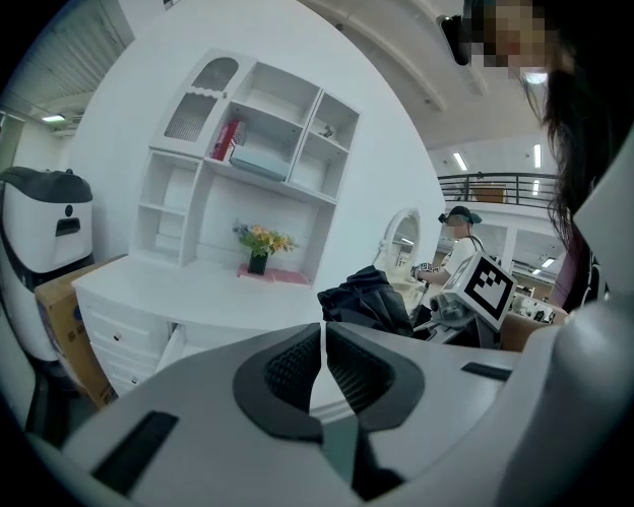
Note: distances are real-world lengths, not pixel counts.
[request] What's the length of the vector from the spot at x=446, y=153 to the spot at x=241, y=168?
[reply] 20.3 ft.
[request] Verify: the spot at x=319, y=229 has smaller depth from the camera than the spot at x=241, y=168.
[reply] No.
[request] Is the spot at x=389, y=194 more remote from the camera than the spot at x=446, y=153?
[reply] No.
[request] Please tell me the depth of the spot at x=292, y=169 as seen from the camera.
[reply] 2.3 ft.
[request] please estimate depth for the spot at x=451, y=184
[reply] 11.0 ft.
[request] What's the depth to the spot at x=431, y=183?
[reply] 5.1 ft.
[request] How far apart are the spot at x=319, y=229 and the spot at x=451, y=184 in real space, point to point?
[reply] 16.2 ft.
[request] If you stretched a string from the spot at x=389, y=194 straight to the spot at x=431, y=183, how long would it be?
[reply] 2.9 ft.
